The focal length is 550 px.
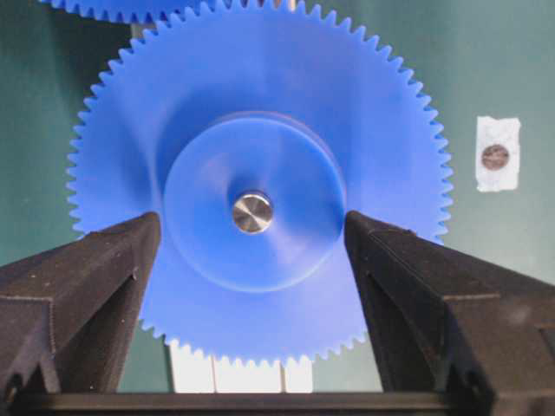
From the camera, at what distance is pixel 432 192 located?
0.175 metres

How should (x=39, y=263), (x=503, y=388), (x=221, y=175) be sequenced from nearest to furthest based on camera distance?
(x=503, y=388)
(x=39, y=263)
(x=221, y=175)

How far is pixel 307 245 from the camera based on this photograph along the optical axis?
0.170 metres

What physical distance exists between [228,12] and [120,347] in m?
0.102

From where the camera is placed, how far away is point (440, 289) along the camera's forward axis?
0.103 metres

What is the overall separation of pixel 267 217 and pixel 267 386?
0.123m

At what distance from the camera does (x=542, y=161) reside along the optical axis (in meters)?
0.221

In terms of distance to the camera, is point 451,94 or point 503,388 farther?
point 451,94

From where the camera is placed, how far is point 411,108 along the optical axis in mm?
171

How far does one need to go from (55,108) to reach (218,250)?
109 millimetres

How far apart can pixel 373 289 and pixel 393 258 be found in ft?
0.071

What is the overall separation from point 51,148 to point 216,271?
0.108m

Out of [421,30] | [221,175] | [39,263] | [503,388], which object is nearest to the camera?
[503,388]

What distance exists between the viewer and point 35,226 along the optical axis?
241mm

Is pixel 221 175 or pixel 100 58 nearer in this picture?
pixel 221 175

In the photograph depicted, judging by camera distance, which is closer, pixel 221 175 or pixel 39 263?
pixel 39 263

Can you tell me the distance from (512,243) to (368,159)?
3.73 inches

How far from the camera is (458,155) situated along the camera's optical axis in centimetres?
22.2

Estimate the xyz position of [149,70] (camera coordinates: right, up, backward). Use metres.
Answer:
(-0.037, 0.042, -0.172)

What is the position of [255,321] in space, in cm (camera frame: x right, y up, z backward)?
(-0.4, -3.9, -18.5)

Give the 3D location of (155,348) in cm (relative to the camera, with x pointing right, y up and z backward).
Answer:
(-5.0, -6.5, -24.6)

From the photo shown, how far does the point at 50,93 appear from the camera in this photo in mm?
229

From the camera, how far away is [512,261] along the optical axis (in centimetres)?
23.1
